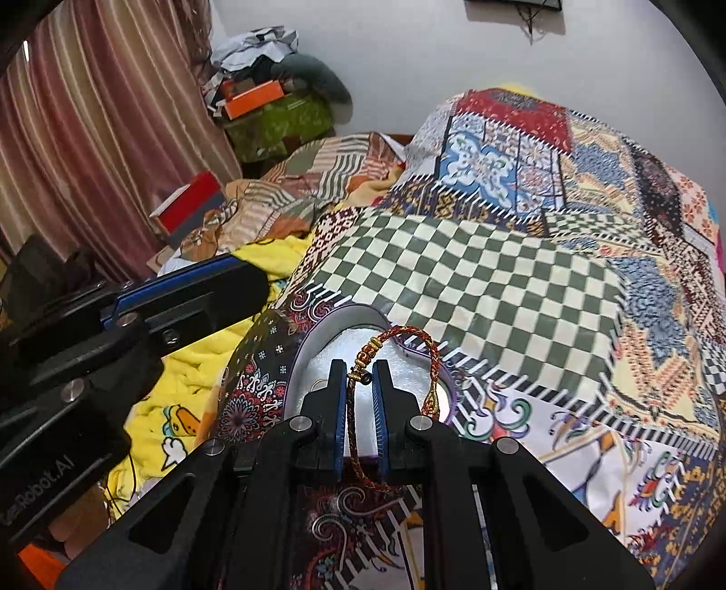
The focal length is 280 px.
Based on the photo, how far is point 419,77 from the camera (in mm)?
980

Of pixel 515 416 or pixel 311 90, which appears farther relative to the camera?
pixel 311 90

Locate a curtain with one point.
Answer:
(91, 136)

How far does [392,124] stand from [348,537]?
1.60 m

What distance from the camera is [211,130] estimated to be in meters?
1.21

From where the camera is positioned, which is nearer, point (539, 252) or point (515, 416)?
point (515, 416)

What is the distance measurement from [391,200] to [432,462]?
0.41 metres

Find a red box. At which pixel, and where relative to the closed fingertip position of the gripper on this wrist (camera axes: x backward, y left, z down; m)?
(195,200), offset (-0.737, 0.582, -0.403)

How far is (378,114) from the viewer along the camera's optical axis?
1266 millimetres

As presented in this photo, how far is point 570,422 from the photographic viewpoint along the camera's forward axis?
4.64 inches

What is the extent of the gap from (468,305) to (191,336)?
0.17 meters

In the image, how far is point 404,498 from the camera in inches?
5.12

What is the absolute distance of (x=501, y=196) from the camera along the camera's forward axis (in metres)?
0.34

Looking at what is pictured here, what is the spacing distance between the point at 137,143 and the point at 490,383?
175.3 centimetres

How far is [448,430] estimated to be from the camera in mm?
74

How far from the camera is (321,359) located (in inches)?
7.03

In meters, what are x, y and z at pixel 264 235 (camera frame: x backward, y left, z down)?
(-0.623, 0.209, -0.152)

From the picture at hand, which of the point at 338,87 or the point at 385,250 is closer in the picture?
the point at 385,250

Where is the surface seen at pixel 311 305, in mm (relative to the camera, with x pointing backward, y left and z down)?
(-221, 33, 4)
